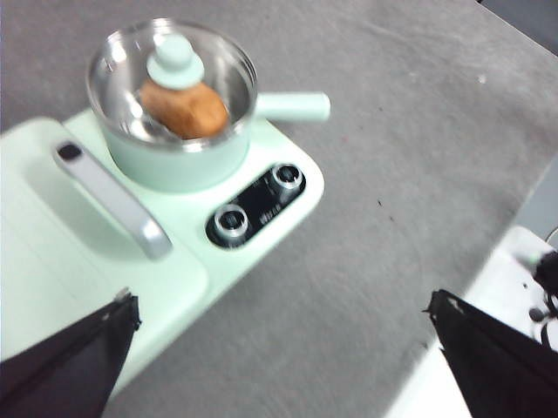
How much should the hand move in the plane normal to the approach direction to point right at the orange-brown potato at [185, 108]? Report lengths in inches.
left by 3.7 inches, then up by 1.2 inches

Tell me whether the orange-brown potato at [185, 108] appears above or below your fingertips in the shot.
above

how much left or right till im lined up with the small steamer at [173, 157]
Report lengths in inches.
left by 4.0 inches

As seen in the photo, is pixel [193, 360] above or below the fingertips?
below

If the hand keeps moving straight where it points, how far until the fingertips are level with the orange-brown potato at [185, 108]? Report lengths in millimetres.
277 millimetres

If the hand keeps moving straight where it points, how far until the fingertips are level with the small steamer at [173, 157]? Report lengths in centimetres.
24.5 centimetres

